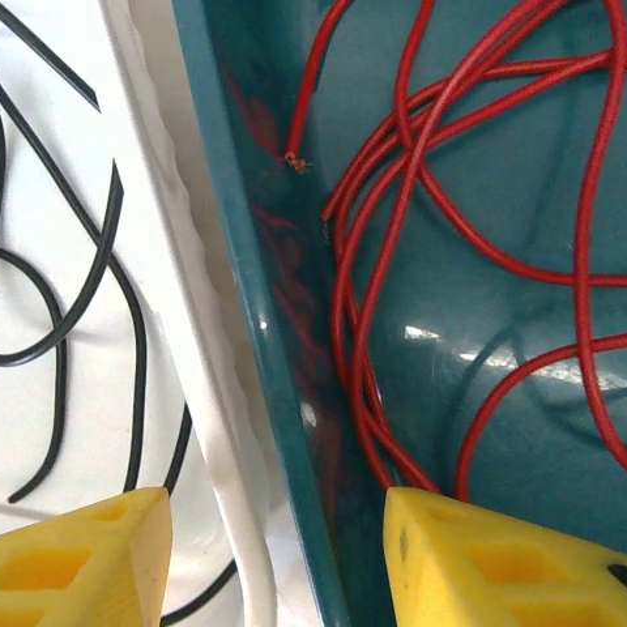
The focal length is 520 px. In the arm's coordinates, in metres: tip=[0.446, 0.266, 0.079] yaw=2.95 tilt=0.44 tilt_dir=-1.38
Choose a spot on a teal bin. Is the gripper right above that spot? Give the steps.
Teal bin: at (459, 320)
Where the gripper would land: (311, 426)
Error right in the picture ≈ 0.042 m
Error up in the picture ≈ 0.033 m
Picture right, in the arm's axes = (cos(yaw), sin(yaw)) = (cos(2.95), sin(2.95)) = (-0.982, 0.190)
Picture up, in the arm's axes = (-sin(yaw), cos(yaw)) = (-0.190, -0.982)
Move = error right * picture right + error up * picture up = 0.042 * (-0.982, 0.190) + 0.033 * (-0.190, -0.982) = (-0.048, -0.024) m
New position = tip + move = (0.446, 0.266) + (-0.048, -0.024) = (0.398, 0.242) m
Length of the move = sqrt((-0.048)^2 + (-0.024)^2) = 0.054 m
Lined up (within 0.02 m)? 0.054 >= 0.02, so no
